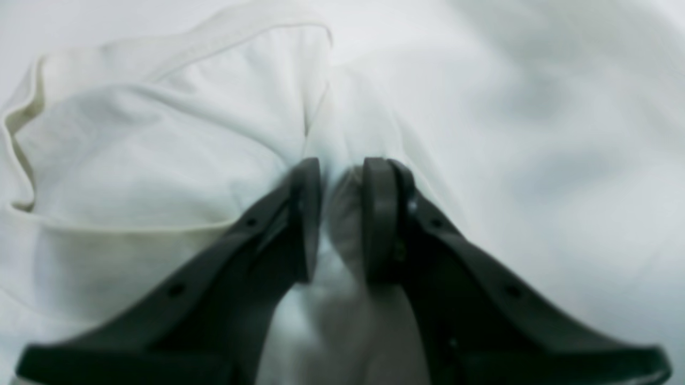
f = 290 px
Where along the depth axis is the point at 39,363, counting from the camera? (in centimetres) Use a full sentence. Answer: Looking through the camera, the point at 39,363 is about 4.1 centimetres away.
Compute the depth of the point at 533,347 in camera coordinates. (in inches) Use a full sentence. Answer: Looking through the camera, the point at 533,347 is about 1.9 inches away.
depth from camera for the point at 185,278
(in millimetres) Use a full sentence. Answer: In this image, the depth of the point at 185,278 is roughly 63 millimetres.
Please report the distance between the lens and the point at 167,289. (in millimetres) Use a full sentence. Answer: Along the camera's viewing axis, the point at 167,289 is 60 millimetres out.
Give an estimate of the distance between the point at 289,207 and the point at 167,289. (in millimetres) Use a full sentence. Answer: The direct distance between the point at 289,207 and the point at 167,289 works out to 39 millimetres.
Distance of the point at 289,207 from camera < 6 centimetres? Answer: No.
